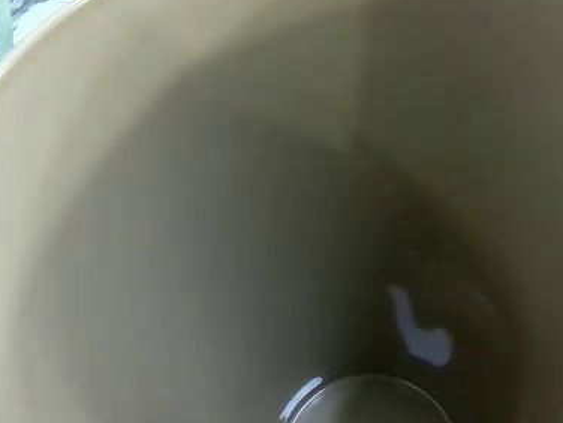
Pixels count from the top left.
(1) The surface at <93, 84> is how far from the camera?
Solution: ~118 mm
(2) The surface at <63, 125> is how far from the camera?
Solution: ~116 mm
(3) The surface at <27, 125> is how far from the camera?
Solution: ~109 mm
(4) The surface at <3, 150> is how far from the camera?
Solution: ~105 mm
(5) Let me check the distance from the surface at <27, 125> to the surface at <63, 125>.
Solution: ~9 mm
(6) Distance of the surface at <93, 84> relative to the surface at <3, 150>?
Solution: ~26 mm
